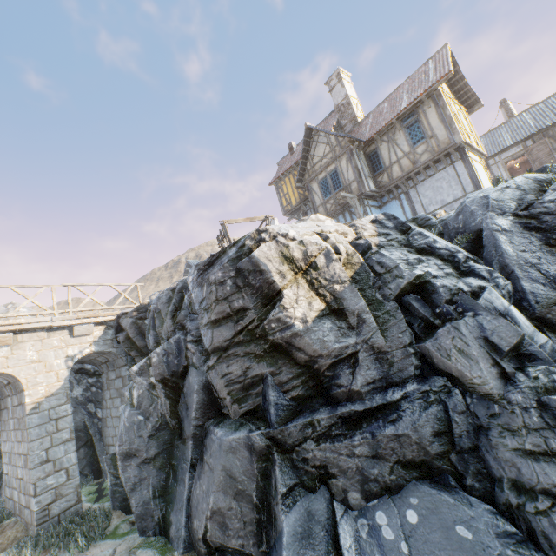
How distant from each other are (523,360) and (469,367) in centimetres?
116

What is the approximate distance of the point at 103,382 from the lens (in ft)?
39.9

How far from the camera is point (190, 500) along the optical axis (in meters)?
6.52

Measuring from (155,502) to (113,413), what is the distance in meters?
5.68

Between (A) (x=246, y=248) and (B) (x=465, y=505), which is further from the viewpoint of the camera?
(A) (x=246, y=248)

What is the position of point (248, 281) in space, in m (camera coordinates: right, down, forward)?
(-0.72, 0.10, 6.85)

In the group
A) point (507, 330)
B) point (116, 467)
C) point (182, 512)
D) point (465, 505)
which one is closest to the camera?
point (465, 505)

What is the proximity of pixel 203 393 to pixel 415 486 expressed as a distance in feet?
16.1

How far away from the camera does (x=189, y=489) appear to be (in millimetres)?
6629

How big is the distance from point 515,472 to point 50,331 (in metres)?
12.7

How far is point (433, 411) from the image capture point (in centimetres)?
527

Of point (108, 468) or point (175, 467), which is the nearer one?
point (175, 467)

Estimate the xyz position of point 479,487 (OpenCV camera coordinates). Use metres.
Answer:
(3.48, 3.63, 4.81)

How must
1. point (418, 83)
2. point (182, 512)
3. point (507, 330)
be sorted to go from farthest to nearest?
point (418, 83), point (182, 512), point (507, 330)

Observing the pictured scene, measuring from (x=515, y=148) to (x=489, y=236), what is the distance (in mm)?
18549

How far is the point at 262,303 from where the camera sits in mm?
6688

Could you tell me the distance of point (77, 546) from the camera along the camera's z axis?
6898 mm

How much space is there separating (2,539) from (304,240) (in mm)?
12491

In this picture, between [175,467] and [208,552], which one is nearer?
[208,552]

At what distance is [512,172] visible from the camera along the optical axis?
78.1 ft

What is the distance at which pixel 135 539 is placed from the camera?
7.16 meters

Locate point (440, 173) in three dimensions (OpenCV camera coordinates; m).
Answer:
(8.40, -5.40, 14.34)

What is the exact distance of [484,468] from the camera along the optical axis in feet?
16.1
